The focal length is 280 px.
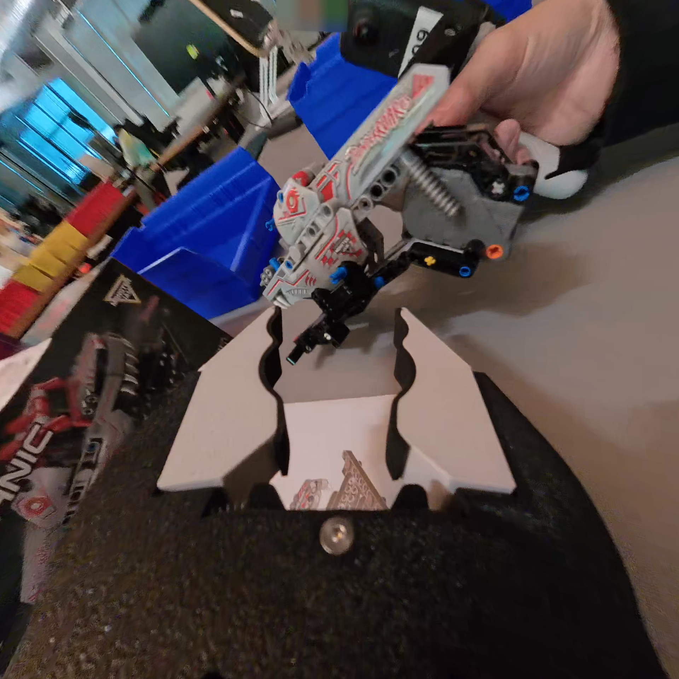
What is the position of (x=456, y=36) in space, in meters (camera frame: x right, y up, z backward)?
(0.058, 0.151, -0.142)

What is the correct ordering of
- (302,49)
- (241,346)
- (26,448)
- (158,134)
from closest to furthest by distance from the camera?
(241,346) → (26,448) → (302,49) → (158,134)

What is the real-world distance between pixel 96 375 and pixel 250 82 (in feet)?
14.657

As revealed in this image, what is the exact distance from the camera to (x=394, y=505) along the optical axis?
0.059 meters

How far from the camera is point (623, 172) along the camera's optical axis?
0.636 ft

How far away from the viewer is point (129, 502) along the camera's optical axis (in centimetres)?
5.8

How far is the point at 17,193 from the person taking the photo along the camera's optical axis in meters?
4.535

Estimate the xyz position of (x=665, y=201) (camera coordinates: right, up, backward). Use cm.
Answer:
(19.5, 8.3, -17.1)

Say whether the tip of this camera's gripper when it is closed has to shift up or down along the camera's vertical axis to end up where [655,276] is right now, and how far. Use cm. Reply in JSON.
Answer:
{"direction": "up", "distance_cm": 2.0}

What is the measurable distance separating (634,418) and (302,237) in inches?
6.96

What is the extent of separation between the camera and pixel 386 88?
382 millimetres

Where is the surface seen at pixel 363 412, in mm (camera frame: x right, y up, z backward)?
(17, -52, -201)

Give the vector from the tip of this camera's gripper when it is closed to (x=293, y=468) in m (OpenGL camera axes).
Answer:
(-0.033, -0.108, -0.054)

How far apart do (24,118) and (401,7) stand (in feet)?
25.048

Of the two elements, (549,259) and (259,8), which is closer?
(549,259)

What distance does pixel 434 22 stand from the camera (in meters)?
0.186

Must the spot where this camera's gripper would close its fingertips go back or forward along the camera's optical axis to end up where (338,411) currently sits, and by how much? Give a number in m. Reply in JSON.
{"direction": "forward", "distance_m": 0.060}

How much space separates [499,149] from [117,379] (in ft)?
0.883

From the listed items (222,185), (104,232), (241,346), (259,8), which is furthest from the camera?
(104,232)

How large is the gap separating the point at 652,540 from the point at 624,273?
133mm

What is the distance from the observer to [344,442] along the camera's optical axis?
0.646 feet

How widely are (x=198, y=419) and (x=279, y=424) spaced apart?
0.071 ft

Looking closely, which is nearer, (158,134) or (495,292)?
(495,292)

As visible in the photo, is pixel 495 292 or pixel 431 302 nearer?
pixel 495 292

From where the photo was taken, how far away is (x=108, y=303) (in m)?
0.217

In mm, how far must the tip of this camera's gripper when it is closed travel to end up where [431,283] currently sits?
112

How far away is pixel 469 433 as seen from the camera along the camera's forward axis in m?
0.073
